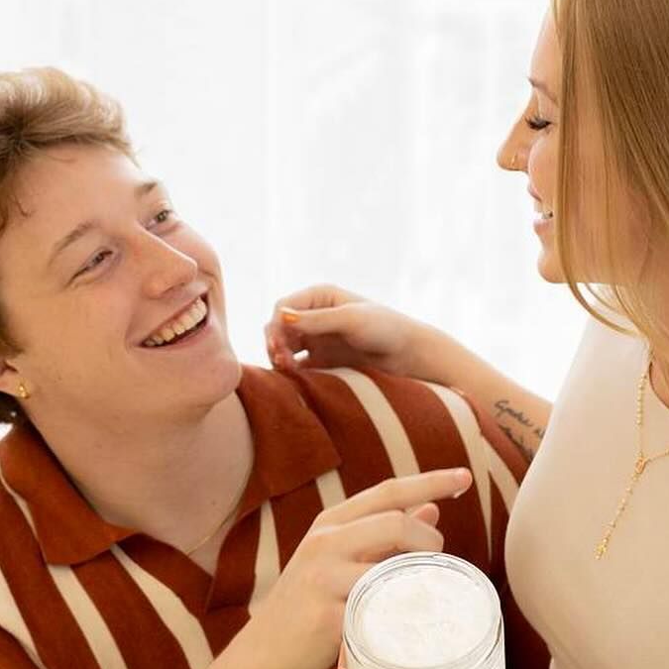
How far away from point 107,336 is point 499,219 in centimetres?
87

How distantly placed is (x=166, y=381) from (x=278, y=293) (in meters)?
0.79

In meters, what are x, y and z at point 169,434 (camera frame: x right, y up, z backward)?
(-0.14, -0.09, -1.36)

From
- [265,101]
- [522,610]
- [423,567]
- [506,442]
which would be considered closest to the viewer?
[423,567]

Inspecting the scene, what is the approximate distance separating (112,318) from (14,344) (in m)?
0.10

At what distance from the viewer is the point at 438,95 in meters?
2.07

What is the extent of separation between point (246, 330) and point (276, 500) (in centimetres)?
73

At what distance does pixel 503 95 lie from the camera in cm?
206

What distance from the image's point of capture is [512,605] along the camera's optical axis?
145 centimetres

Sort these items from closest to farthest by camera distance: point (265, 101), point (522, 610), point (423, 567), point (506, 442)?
1. point (423, 567)
2. point (522, 610)
3. point (506, 442)
4. point (265, 101)

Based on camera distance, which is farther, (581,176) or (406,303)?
(406,303)

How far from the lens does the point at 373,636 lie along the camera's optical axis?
3.07 ft

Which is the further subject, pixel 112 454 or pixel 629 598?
pixel 112 454

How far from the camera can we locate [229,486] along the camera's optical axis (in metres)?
1.42

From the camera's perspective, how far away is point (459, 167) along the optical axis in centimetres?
208

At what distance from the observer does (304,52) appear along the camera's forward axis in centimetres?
206

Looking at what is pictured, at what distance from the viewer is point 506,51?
206cm

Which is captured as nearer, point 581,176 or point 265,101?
point 581,176

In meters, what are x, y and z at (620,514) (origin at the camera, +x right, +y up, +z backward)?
(0.20, -0.13, -1.11)

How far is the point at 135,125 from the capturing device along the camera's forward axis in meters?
2.07

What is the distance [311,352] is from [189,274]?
0.65ft

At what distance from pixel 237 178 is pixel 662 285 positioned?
1.08 metres

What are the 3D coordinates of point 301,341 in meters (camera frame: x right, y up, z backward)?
(-0.03, -0.01, -1.51)
